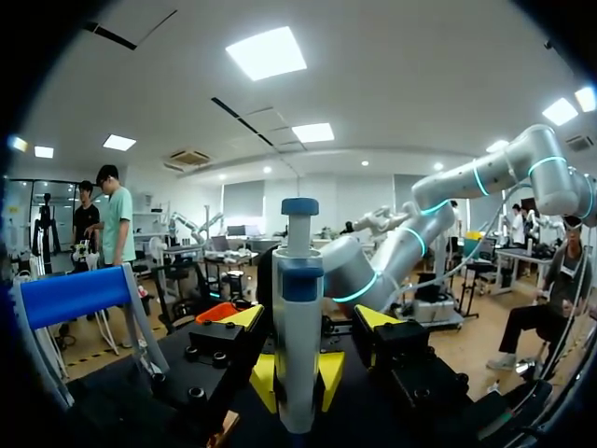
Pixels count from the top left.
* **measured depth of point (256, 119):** 7.9 feet
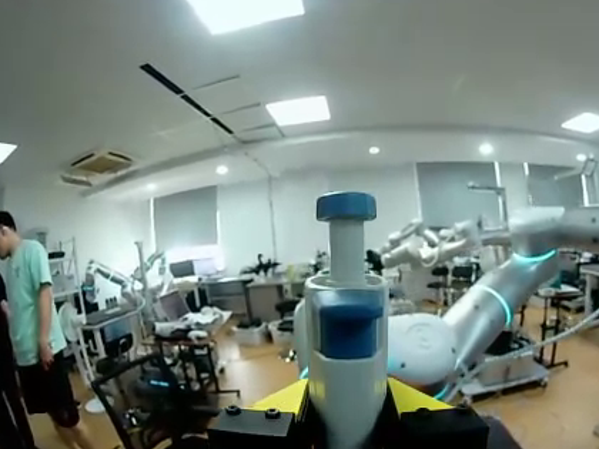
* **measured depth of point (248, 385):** 8.2 feet
